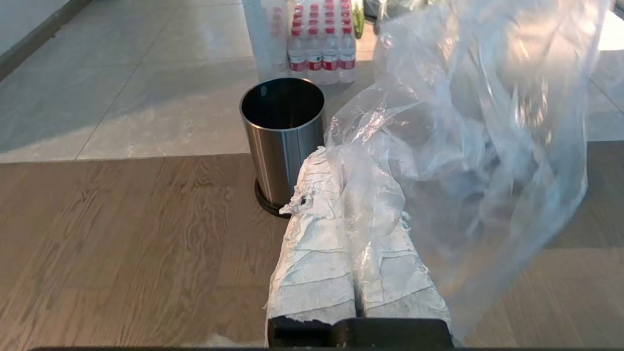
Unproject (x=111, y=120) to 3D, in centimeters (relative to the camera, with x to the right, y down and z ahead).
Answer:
(-73.4, -20.0, 122.5)

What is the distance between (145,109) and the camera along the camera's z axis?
1.253m

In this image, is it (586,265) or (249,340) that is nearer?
(249,340)

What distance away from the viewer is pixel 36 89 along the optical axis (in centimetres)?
140.1

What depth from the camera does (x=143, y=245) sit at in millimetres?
867

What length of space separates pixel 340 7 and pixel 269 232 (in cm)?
92.8

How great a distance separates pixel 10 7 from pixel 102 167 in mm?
1134

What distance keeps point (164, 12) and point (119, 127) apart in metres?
1.001

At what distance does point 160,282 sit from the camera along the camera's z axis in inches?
31.36

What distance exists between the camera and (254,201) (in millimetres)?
941

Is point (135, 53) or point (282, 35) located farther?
point (135, 53)

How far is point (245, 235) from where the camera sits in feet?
2.852

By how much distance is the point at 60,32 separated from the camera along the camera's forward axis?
1.769 meters

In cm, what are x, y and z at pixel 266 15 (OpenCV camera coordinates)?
(-10.9, -37.7, 79.7)

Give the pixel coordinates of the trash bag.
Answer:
(474, 120)

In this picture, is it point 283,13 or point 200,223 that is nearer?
point 200,223

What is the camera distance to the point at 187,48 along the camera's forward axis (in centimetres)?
156.9

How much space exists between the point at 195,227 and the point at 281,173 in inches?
11.97
